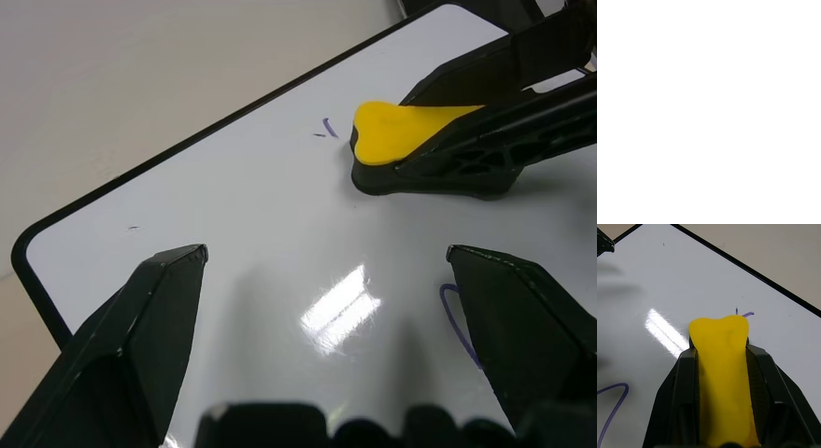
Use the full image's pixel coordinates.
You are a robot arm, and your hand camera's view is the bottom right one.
The point at (790, 379) or the curved purple stroke near (626, 390): which one is nearer the camera?
The point at (790, 379)

Am I right that the point at (753, 311) is closer to the camera than the point at (616, 239), or not?
Yes

ok so the point at (733, 326) and the point at (649, 295), which one is further away from the camera in this shot
The point at (649, 295)

Please tell me whether the point at (757, 423) or the point at (598, 260) is farther from the camera.
The point at (598, 260)

